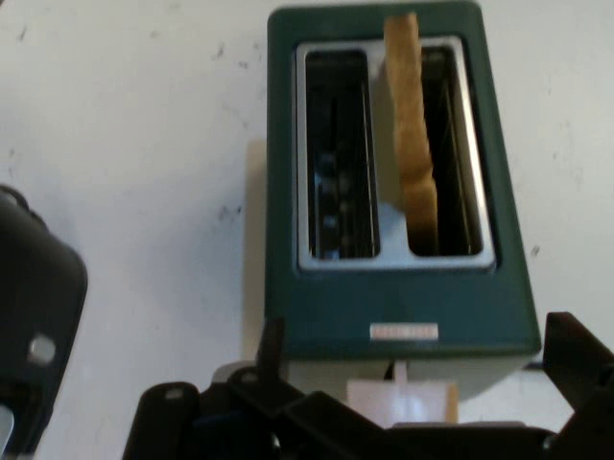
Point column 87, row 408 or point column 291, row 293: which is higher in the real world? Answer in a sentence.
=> Point column 291, row 293 is higher.
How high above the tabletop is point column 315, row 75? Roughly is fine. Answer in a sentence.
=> Its height is 14cm.
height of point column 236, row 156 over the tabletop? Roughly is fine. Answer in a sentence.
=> It's 0cm up.
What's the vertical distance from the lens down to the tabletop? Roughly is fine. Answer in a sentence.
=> It's 42cm up.
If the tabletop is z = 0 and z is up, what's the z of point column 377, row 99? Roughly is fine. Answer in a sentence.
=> Its height is 16cm.
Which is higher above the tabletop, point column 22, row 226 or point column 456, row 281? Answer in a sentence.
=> Point column 456, row 281 is higher.
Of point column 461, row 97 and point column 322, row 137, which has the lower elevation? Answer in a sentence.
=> It's point column 322, row 137.
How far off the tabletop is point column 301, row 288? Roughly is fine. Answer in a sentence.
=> Its height is 16cm.
